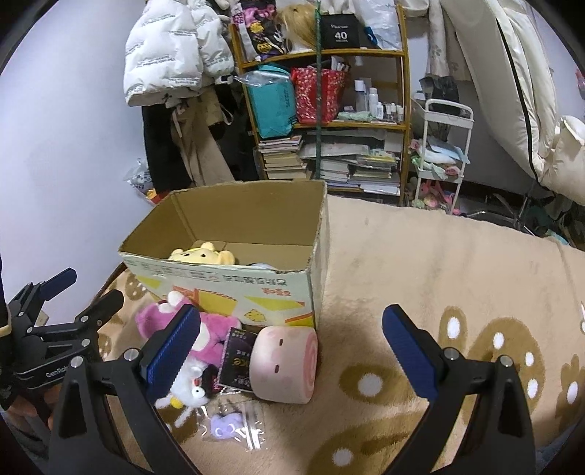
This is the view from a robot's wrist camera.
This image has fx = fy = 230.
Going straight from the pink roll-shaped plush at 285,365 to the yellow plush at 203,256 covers 18.9 centimeters.
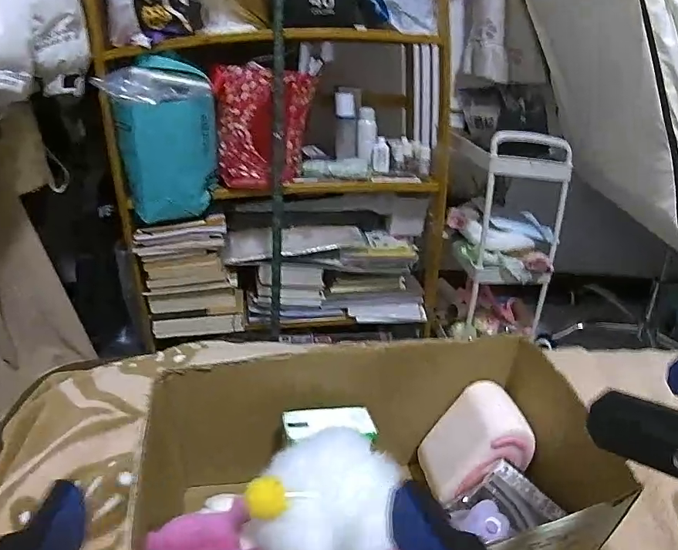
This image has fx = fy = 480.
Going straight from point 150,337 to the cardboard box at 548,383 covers 94.6 centimeters.
